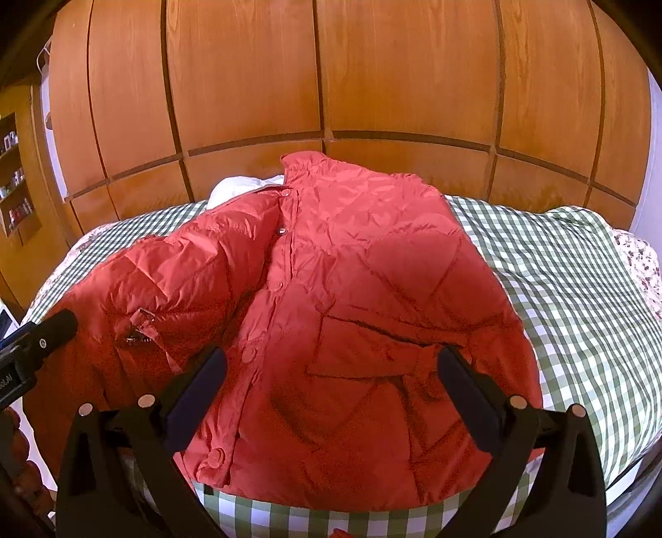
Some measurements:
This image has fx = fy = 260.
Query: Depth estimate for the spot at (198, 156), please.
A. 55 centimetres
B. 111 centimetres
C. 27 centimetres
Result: A.
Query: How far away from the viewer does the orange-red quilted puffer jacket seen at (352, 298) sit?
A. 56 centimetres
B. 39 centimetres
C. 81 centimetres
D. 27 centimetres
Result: D.
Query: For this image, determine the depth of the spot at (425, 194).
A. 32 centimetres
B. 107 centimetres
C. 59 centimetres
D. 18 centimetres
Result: A.
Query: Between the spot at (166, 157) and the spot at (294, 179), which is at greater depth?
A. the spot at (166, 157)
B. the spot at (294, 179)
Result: A.
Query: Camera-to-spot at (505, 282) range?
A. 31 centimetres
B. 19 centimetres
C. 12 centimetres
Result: A.
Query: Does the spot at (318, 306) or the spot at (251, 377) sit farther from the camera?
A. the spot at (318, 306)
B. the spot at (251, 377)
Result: A.
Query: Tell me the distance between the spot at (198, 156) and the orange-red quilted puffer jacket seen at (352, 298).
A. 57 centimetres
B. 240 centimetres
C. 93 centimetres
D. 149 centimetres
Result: A.
